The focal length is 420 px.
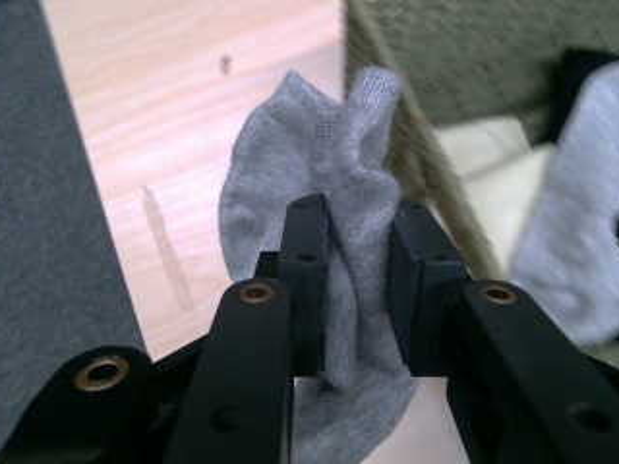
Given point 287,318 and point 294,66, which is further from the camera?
point 294,66

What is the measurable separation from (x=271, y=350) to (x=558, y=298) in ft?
0.631

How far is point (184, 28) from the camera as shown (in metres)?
0.308

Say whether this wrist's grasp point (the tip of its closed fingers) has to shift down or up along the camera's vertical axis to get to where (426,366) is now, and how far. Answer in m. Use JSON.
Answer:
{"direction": "down", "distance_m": 0.025}

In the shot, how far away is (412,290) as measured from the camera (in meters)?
0.083

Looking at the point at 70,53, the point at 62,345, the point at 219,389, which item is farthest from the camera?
the point at 62,345

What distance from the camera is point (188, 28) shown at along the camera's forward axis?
0.308 meters

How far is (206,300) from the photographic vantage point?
0.882 feet

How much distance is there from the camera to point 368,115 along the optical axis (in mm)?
107

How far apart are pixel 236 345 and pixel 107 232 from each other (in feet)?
3.242

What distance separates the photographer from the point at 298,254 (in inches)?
3.38

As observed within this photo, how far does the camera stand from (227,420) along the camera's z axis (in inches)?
2.08

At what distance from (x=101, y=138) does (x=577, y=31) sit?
33.8cm

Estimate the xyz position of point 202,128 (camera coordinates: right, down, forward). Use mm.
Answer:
(-74, -71, 292)

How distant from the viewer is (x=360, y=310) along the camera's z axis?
104mm

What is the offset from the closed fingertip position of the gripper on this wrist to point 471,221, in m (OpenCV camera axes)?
(0.045, -0.006, 0.040)

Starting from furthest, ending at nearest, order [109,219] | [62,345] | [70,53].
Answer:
1. [62,345]
2. [70,53]
3. [109,219]

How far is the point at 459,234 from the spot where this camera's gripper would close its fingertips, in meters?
0.062

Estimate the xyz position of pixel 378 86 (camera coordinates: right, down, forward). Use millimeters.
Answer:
(18, -38, 110)

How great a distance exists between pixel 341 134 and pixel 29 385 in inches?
41.37

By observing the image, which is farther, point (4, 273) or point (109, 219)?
point (4, 273)

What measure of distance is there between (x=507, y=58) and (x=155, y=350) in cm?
30.3

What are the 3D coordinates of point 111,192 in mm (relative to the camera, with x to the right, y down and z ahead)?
(-134, -27, 288)

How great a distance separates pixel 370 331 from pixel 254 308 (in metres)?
0.043

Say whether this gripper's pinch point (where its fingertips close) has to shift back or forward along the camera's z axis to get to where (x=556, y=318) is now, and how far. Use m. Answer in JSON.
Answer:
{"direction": "forward", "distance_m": 0.093}

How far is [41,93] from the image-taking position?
1.029m
